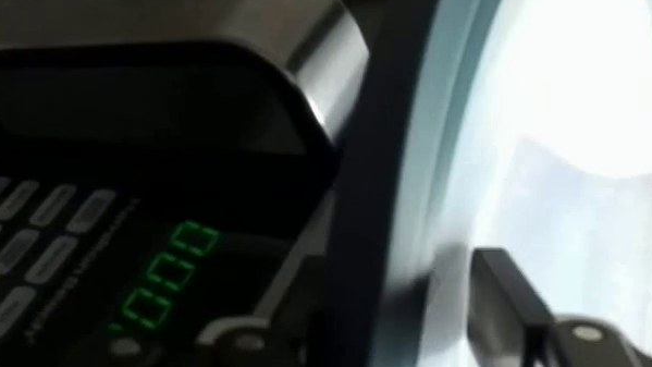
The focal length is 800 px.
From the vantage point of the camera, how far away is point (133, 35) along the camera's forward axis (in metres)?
0.207

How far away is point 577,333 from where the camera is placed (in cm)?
13.6

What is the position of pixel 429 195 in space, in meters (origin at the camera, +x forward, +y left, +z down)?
(0.153, -0.019, 0.002)

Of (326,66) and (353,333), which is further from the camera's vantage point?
(326,66)

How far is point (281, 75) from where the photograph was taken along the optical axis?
193mm

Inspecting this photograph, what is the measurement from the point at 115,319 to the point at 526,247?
0.366 ft

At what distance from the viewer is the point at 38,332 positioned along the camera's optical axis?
19.6 centimetres

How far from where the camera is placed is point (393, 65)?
155mm

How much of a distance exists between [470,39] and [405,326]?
5.9 centimetres

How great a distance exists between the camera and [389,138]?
0.150 m

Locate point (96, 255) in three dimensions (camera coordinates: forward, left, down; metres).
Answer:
(0.212, 0.063, 0.020)

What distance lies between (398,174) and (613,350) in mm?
46

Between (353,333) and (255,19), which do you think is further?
(255,19)

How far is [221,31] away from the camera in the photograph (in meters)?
0.195

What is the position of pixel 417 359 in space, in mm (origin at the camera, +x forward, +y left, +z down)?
(153, -17, 34)

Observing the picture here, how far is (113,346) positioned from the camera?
0.381 feet

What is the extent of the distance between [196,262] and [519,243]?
0.087 meters

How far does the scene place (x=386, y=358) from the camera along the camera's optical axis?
0.470ft

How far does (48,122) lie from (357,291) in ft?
0.491
